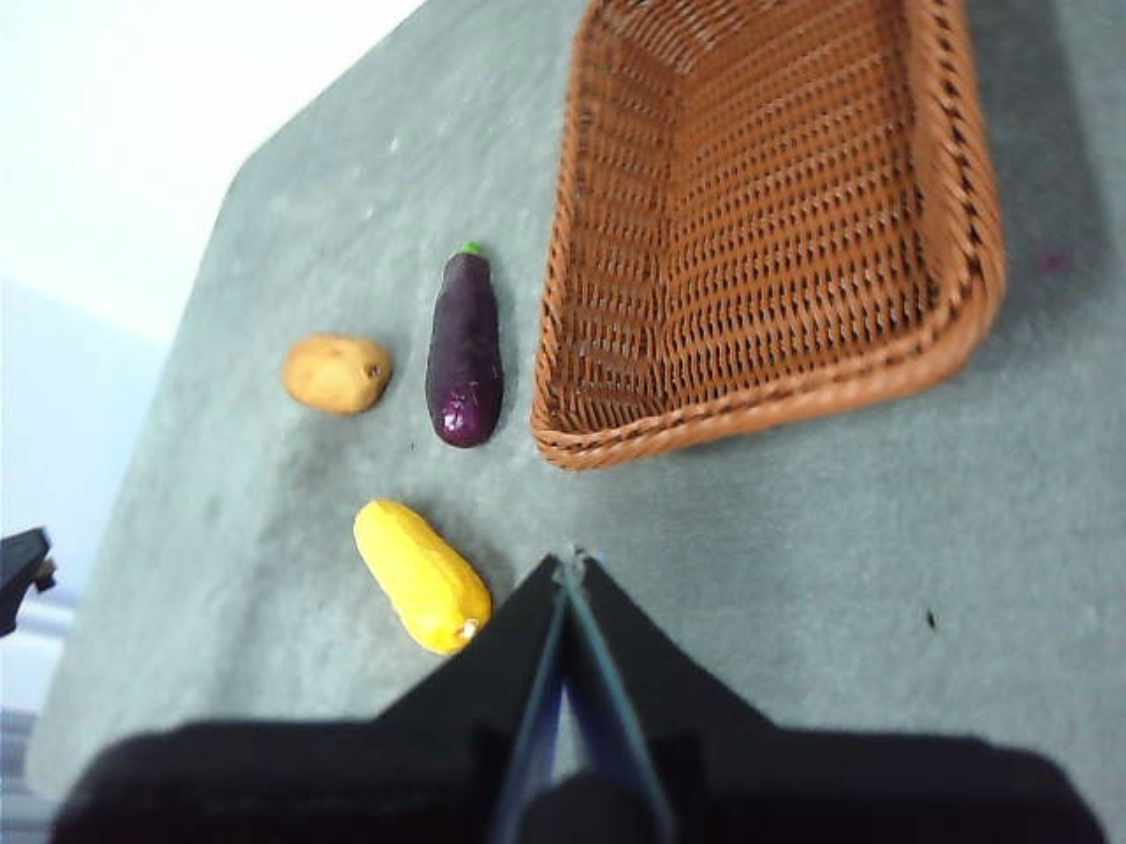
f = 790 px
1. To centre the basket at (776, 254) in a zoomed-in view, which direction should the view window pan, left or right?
right
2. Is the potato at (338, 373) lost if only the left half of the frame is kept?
no
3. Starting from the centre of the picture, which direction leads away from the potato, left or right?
right
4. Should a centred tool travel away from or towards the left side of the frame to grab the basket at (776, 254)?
away from
